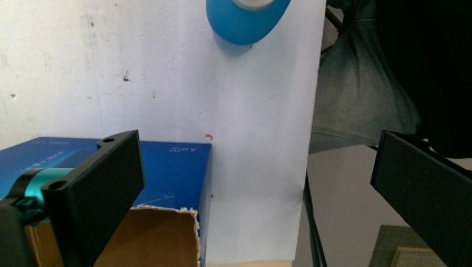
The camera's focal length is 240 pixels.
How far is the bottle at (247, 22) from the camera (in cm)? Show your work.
Real span ≈ 4.5 cm
Edge pixels: (209, 22), (277, 22)
Span in the image = 277 - 209 = 68 px
Depth = focal length · real span / span in the image = 240 · 4.5 / 68 = 15.9 cm
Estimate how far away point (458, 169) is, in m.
0.067
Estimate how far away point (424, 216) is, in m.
0.076
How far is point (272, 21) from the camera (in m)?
0.158
